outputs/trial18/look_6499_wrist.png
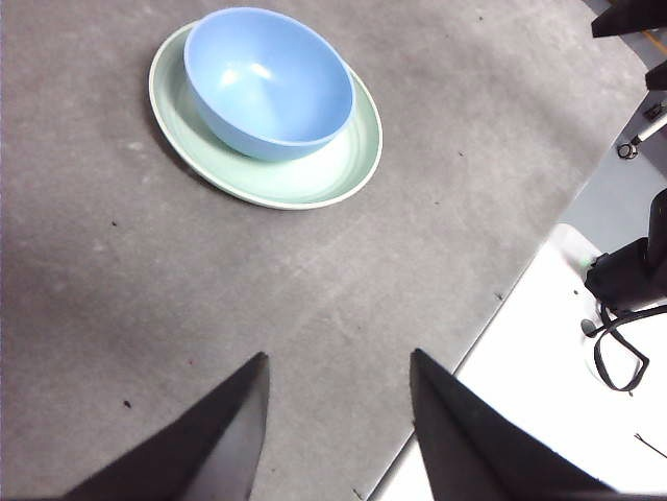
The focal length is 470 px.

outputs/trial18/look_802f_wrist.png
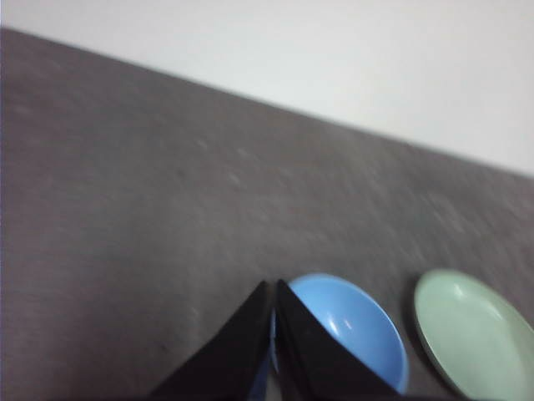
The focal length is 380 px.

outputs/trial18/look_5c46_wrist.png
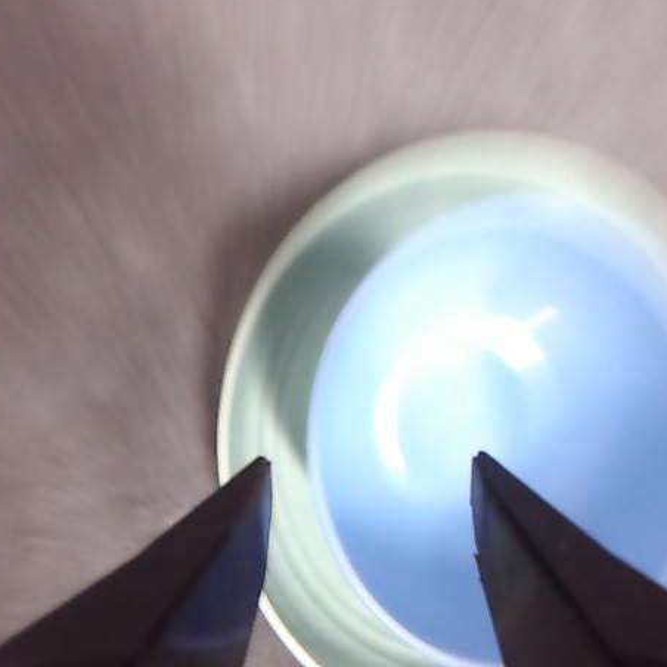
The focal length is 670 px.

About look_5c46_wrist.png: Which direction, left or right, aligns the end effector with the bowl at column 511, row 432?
right
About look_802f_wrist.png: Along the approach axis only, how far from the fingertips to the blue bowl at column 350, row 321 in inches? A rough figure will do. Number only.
9
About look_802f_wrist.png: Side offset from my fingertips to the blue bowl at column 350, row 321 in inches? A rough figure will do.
right: 3
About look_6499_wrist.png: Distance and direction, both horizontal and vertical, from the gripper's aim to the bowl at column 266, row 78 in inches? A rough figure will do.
left: 3, up: 3
